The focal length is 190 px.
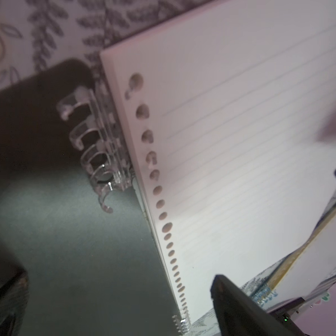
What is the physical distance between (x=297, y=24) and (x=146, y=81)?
0.225 ft

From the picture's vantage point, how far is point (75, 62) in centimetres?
5.5

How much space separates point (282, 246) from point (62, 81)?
275 millimetres

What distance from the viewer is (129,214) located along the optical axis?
97 millimetres

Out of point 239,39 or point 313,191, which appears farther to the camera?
point 313,191

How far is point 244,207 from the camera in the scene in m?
0.153

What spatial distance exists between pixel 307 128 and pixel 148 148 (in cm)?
10.6

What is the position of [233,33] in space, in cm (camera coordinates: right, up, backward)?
(2.3, 4.7, -8.0)

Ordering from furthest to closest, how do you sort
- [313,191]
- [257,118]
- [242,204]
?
[313,191] → [242,204] → [257,118]

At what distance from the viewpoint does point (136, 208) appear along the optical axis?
0.098 metres

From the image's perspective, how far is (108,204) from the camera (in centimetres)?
8.7

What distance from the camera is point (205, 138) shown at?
0.098 metres

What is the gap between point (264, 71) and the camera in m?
0.096

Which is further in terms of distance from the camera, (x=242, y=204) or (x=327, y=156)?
(x=327, y=156)

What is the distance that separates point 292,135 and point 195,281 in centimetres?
13.4

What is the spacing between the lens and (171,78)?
0.075m

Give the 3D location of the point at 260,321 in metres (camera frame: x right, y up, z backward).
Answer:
(0.030, -0.049, -0.071)
